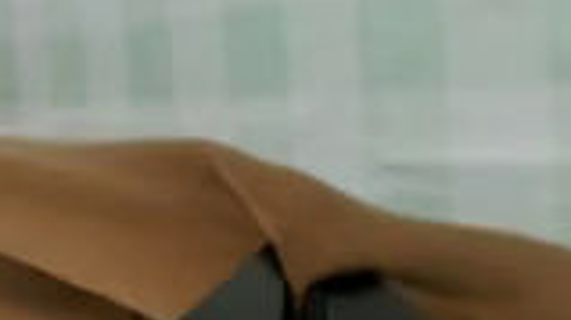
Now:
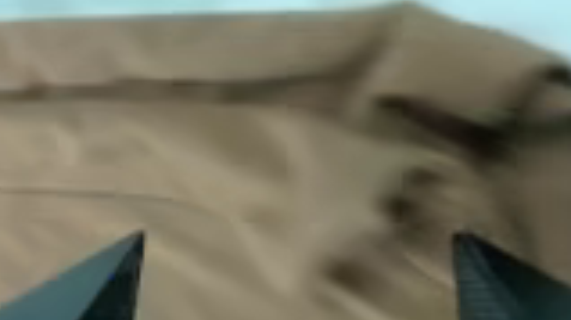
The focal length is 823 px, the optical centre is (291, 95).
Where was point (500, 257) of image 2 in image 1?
on the gripper
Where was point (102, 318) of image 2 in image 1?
on the gripper
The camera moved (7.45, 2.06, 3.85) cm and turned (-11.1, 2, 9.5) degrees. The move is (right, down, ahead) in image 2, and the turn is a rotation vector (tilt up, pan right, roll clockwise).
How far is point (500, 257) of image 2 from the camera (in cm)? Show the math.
In image 1: it moves with the camera, so can't triangulate
Estimated depth ≈ 17.8 cm
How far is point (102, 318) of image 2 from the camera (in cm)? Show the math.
In image 1: it moves with the camera, so can't triangulate
Estimated depth ≈ 16.3 cm
